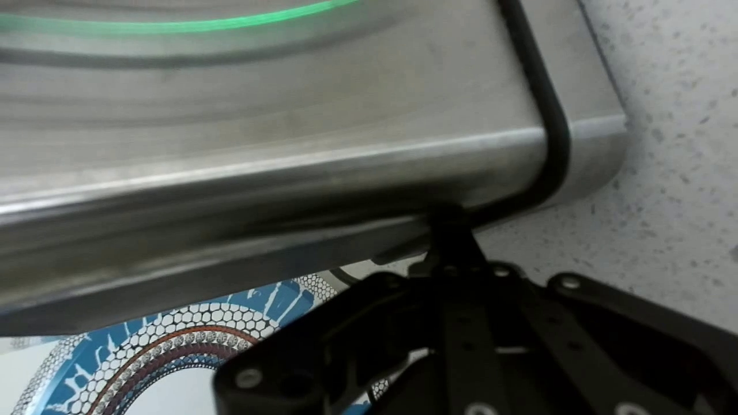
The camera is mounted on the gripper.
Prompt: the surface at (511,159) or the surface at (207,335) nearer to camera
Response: The nearer one is the surface at (511,159).

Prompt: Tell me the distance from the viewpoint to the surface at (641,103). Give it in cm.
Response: Depth: 14 centimetres.

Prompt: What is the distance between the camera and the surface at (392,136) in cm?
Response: The depth is 12 centimetres.

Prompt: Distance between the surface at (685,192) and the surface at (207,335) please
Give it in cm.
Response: approx 44 centimetres

